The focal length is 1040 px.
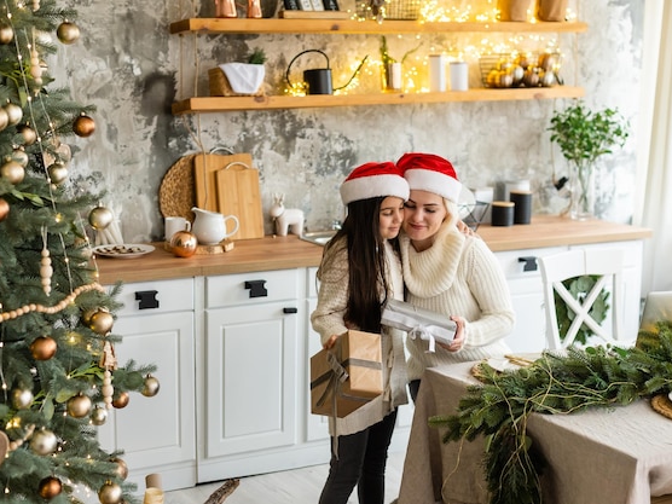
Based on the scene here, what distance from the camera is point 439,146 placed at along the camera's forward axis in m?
4.89

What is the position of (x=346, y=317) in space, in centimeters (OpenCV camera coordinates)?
(3, 19, 308)

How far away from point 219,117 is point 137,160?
393 mm

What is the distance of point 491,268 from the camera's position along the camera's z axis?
315 cm

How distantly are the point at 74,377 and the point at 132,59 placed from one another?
214 centimetres

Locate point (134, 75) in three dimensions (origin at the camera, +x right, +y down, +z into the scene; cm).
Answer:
(-82, -72, 424)

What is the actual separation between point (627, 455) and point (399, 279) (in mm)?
1043

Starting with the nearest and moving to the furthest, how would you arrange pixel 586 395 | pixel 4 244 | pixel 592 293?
pixel 4 244, pixel 586 395, pixel 592 293

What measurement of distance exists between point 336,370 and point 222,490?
2.14 feet

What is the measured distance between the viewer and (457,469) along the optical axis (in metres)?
2.89

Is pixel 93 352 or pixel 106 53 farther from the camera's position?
pixel 106 53

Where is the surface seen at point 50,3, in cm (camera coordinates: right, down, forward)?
(-65, -57, 238)

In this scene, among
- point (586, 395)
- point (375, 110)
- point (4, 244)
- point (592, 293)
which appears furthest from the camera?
point (375, 110)

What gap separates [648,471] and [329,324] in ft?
3.44

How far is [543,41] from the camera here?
506cm

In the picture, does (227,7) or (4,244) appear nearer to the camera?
(4,244)

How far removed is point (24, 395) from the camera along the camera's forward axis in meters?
2.20

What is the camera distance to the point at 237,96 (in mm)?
4196

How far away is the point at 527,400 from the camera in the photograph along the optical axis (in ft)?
8.51

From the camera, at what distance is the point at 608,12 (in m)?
5.17

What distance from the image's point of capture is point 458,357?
315cm

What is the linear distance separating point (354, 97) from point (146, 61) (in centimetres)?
87
